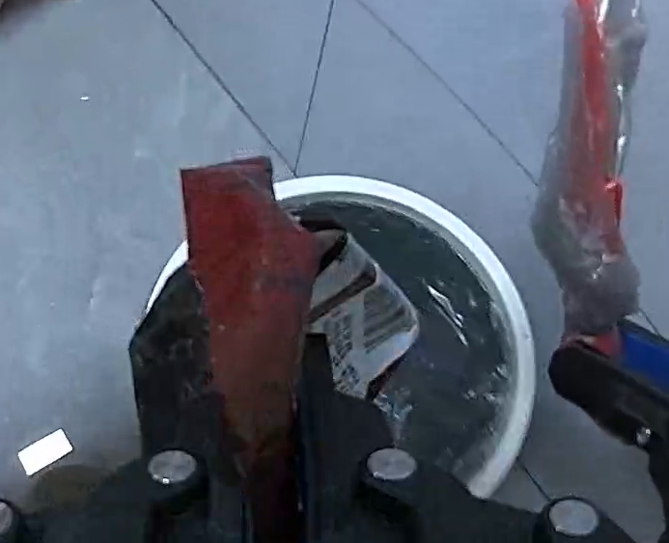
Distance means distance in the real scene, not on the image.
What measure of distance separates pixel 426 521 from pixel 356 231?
1.207 feet

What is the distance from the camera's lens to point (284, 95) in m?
0.624

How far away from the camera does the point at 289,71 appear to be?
587mm

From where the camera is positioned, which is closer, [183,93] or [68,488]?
[68,488]

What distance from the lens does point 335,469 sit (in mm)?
88

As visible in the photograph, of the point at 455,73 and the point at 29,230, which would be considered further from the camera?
the point at 29,230

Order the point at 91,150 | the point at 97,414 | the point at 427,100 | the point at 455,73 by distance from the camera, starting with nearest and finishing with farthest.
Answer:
the point at 455,73, the point at 427,100, the point at 97,414, the point at 91,150

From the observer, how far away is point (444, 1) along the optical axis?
1.174 feet

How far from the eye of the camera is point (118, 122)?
27.63 inches

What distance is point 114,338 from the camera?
1.959 feet

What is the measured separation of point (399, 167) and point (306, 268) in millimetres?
428

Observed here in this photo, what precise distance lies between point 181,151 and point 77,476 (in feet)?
1.319

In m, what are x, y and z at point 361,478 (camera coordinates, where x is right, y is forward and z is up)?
(0.004, 0.083, -0.030)

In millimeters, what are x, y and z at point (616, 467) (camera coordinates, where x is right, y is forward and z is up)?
(255, 473, -182)

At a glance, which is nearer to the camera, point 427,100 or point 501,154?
point 501,154

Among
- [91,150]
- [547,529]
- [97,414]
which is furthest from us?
[91,150]

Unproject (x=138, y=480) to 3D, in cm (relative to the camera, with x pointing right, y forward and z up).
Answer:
(-2.8, 8.0, -3.1)

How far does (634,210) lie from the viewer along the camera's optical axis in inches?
12.87

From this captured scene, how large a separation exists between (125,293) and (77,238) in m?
0.091

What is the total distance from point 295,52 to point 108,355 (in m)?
0.367

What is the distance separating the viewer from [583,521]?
2.87 inches

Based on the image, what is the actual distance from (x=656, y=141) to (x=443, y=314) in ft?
0.703

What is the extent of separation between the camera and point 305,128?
2.050 ft
